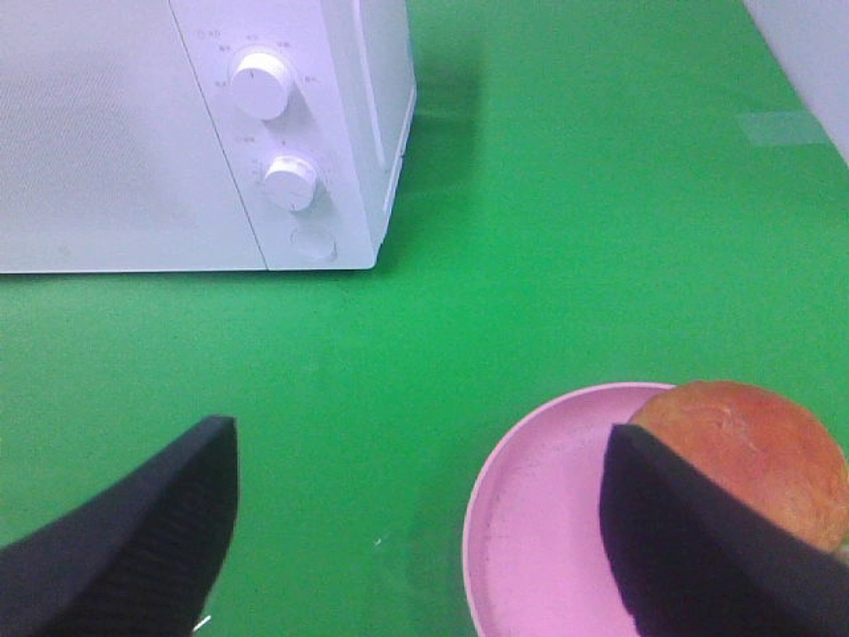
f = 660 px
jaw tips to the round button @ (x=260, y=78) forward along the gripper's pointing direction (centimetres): 33.5
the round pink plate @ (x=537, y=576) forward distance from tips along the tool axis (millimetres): 179
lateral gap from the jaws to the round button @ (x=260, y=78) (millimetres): 95 left
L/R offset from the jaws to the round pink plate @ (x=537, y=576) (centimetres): 6.4 right
